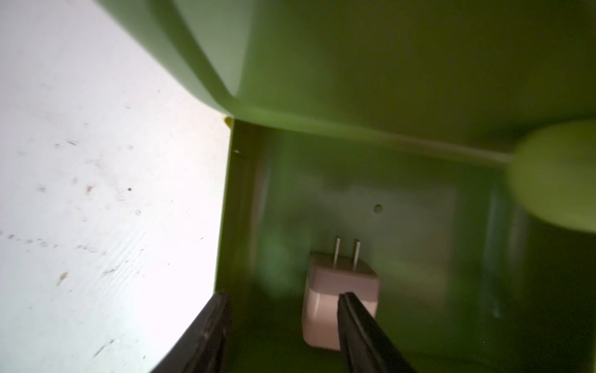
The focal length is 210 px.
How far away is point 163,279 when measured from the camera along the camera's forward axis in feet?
0.496

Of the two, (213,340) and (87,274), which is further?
(87,274)

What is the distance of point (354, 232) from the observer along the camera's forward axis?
0.150 m

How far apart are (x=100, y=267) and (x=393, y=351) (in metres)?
0.190

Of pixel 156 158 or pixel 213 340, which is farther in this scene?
pixel 156 158

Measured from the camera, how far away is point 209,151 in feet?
0.505

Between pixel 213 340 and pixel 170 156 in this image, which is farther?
pixel 170 156

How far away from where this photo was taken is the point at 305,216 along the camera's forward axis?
14.7 centimetres

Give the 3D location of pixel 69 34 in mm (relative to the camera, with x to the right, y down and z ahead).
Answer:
(-161, -105, 153)

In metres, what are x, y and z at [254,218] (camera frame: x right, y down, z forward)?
(-0.024, 0.021, 0.143)

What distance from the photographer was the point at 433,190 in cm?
15.1

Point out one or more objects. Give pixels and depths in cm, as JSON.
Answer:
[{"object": "pulled-out olive-green bottom drawer", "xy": [403, 232], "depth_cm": 15.0}]

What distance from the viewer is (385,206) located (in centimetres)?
15.1

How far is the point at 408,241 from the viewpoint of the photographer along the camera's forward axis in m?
0.150

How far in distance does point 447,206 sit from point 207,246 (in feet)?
0.577

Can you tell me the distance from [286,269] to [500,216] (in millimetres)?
157

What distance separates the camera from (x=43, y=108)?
0.152 metres
